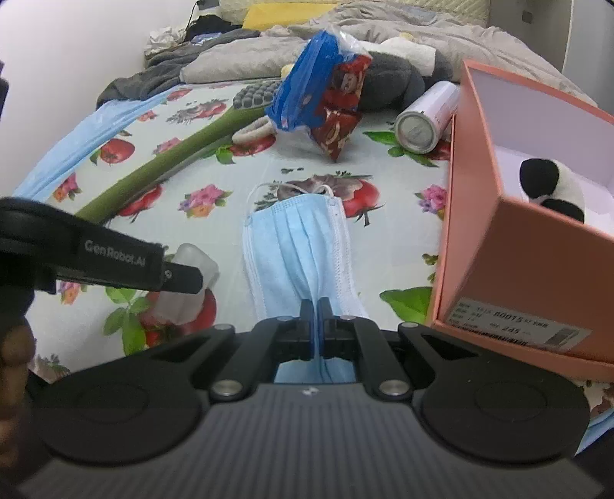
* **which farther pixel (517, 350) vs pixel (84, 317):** pixel (84, 317)
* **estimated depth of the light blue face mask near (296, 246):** 19.8 centimetres
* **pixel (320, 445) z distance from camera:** 4.4 centimetres
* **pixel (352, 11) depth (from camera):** 75.2 centimetres
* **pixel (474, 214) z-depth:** 12.0 centimetres
